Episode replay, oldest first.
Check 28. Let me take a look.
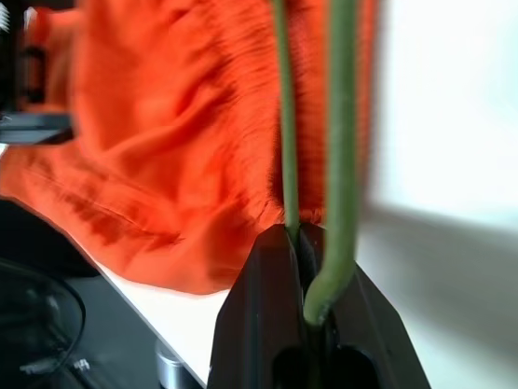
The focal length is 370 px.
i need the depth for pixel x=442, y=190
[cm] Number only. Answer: 9.3
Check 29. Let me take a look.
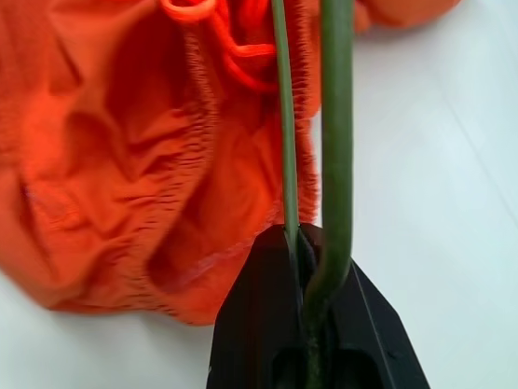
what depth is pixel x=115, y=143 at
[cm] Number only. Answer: 13.2
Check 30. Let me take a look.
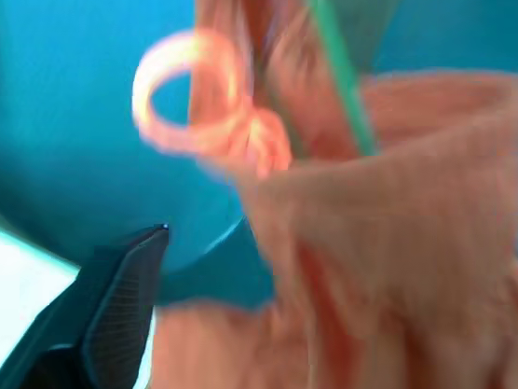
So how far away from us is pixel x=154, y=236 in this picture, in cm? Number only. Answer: 9.6
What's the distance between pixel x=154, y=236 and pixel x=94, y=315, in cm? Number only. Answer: 3.4
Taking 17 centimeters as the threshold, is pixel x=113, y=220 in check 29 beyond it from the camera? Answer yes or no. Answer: no
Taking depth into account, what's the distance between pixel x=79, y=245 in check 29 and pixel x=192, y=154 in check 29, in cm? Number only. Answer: 4.8
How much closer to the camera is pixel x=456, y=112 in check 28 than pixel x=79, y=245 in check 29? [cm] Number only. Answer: 2.9
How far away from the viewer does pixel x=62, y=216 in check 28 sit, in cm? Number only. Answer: 18.8
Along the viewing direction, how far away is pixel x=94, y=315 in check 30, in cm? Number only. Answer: 6.3
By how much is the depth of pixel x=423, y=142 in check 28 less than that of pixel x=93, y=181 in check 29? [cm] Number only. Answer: 3.6
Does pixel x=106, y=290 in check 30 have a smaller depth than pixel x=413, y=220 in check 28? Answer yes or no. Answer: yes
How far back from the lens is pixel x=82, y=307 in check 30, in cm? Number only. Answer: 6.4
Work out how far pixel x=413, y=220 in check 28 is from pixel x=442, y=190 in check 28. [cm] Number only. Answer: 1.0
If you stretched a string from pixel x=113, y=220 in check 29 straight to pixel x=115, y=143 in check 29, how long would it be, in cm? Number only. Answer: 2.8
